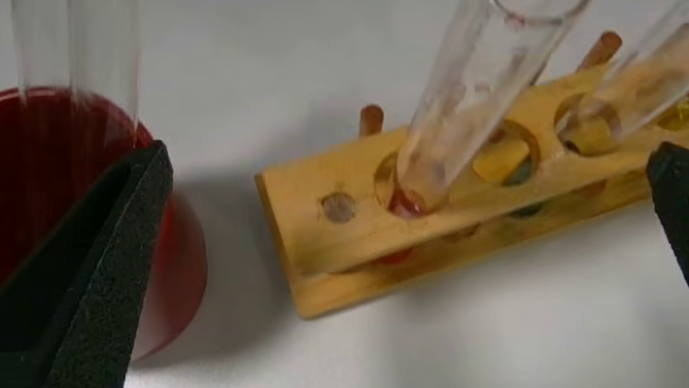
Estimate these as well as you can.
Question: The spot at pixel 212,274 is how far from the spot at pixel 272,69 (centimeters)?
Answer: 10.0

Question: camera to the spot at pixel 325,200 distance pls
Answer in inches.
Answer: 7.2

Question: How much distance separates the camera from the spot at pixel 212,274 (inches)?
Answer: 10.4

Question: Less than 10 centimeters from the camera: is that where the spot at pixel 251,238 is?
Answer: Nope.

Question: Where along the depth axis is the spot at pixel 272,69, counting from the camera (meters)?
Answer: 0.295

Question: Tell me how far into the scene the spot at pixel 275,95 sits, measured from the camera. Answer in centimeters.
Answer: 29.1

